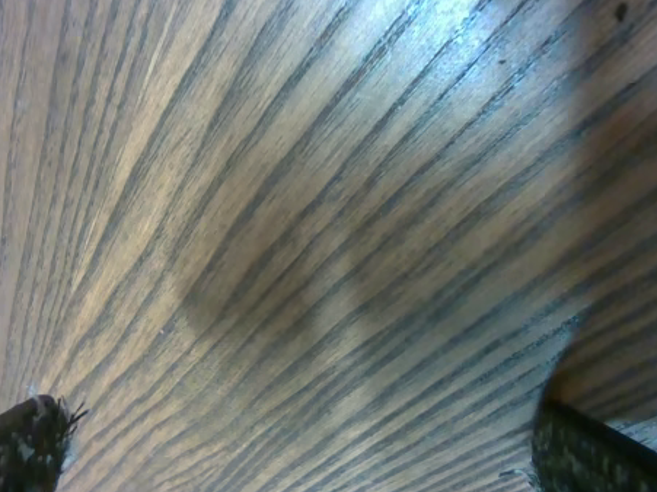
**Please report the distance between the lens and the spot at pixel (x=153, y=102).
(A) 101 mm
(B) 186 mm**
(A)

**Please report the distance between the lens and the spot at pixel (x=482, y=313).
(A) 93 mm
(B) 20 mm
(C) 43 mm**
(A)

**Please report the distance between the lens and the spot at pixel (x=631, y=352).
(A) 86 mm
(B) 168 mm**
(A)

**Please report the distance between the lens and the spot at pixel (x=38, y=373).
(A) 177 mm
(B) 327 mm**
(A)

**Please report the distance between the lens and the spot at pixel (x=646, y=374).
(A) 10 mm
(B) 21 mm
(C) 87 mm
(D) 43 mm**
(C)

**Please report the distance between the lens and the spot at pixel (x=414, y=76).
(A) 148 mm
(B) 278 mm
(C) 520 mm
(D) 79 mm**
(D)

